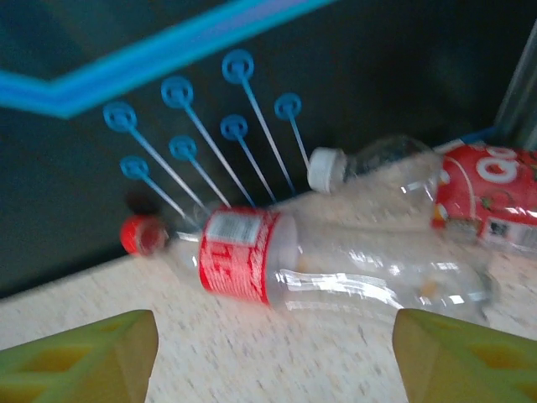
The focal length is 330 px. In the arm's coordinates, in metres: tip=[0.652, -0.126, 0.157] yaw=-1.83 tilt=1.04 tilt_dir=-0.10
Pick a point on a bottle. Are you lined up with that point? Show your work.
Bottle: pixel (277, 259)
Where the gripper would land if lowered vertically: (330, 371)
Error right in the image ≈ -0.018 m
Error up in the image ≈ 0.053 m
Image right, in the arm's axes = (cos(yaw), sin(yaw)) = (cos(-1.83), sin(-1.83)) = (-0.256, -0.967)
Image up, in the arm's axes = (-sin(yaw), cos(yaw)) = (0.967, -0.256)
Move = error right × image right + error up × image up = -0.018 × (-0.256, -0.967) + 0.053 × (0.967, -0.256) = (0.056, 0.004) m
Goal = tip + move = (0.652, -0.126) + (0.056, 0.004) = (0.708, -0.122) m
Length of the move = √(0.056² + 0.004²) = 0.056 m
Lined up (within 0.02 m)? 0.056 ≥ 0.02, so no
